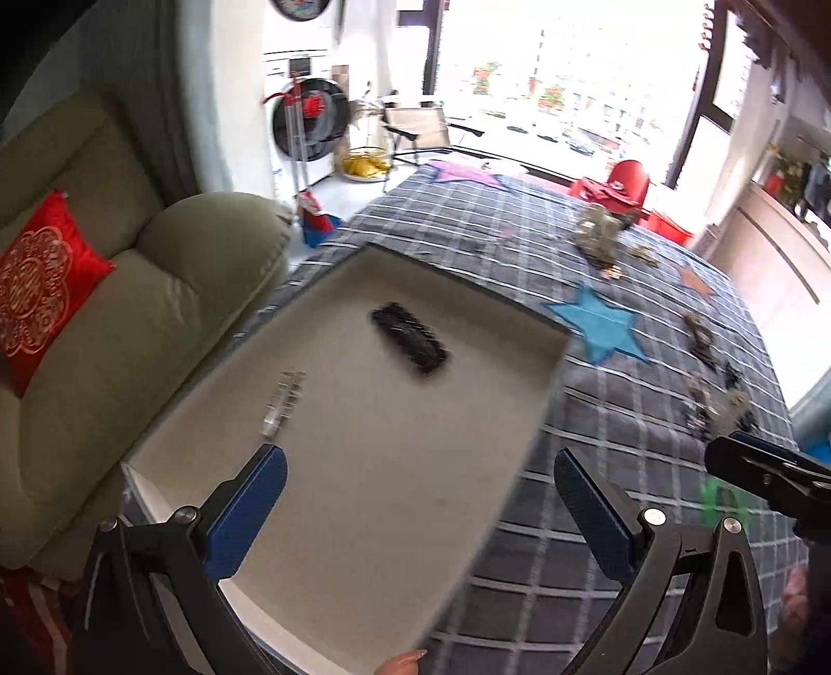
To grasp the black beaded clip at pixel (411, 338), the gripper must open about 30mm.
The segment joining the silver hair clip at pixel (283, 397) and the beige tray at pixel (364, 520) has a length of 102mm.
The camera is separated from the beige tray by 172mm.
